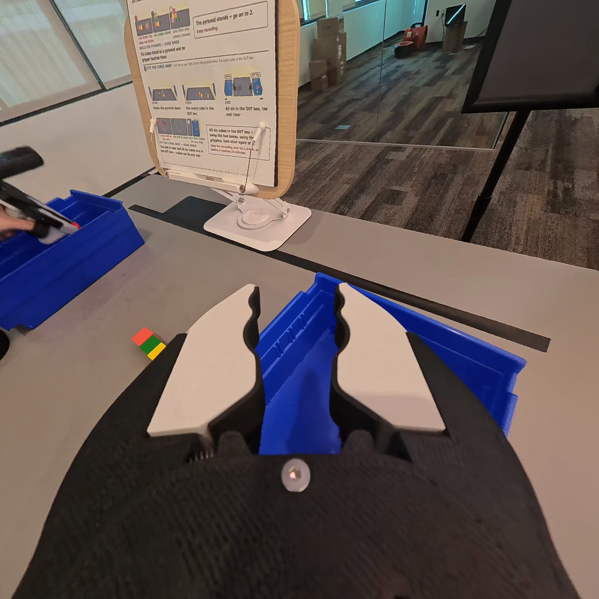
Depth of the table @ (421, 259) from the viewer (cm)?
~43.5 centimetres
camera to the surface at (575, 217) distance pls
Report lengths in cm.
~143.2 centimetres
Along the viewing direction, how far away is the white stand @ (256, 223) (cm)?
~56.1 centimetres
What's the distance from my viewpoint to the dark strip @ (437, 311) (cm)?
~36.7 centimetres
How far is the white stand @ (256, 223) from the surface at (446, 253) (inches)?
~15.1 inches
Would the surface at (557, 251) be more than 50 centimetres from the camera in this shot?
yes
